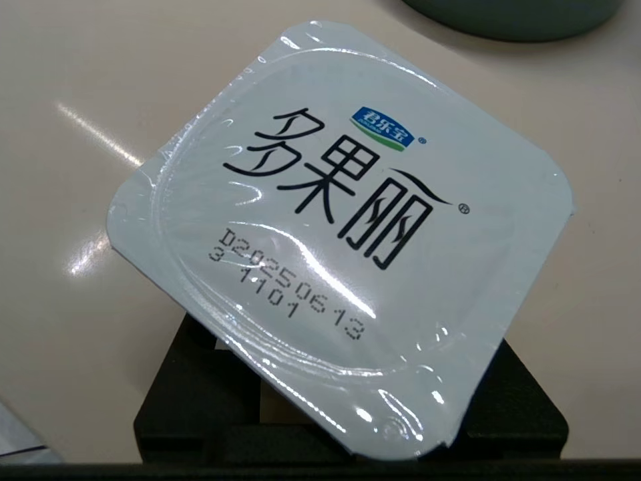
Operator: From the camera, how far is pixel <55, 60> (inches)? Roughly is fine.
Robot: About 6 in.
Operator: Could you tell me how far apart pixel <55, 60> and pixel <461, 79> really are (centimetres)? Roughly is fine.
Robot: Somewhere around 16 cm.
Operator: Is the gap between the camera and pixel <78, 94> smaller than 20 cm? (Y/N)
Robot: Y
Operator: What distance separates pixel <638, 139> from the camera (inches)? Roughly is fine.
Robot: About 7 in from the camera.
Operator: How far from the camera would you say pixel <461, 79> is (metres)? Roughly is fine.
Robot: About 0.18 m from the camera.
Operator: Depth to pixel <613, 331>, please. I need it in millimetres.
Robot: It's about 142 mm away.
